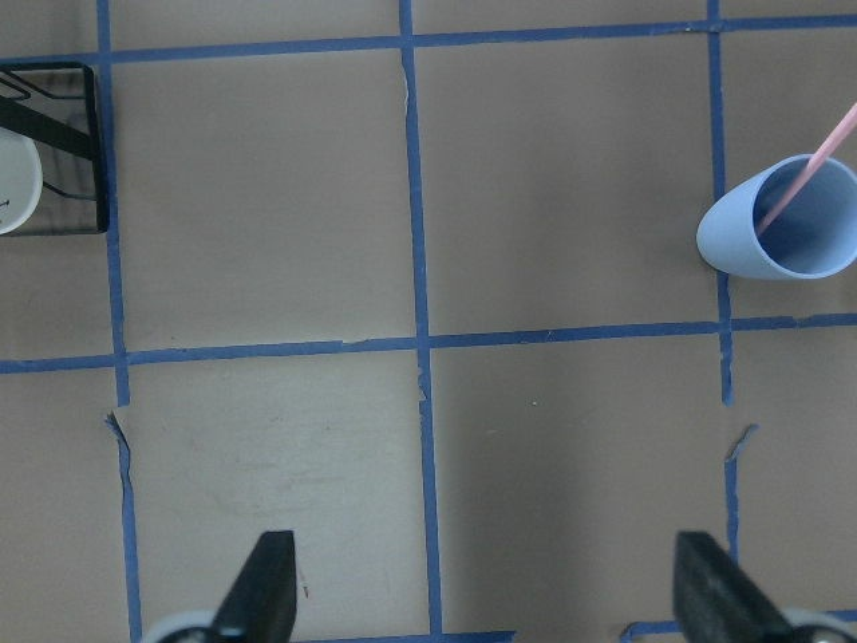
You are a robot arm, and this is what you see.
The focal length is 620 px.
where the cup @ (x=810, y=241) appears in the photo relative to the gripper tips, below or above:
above
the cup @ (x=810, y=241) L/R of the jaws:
right
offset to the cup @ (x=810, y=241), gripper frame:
right by 252 mm, up by 84 mm, forward by 289 mm
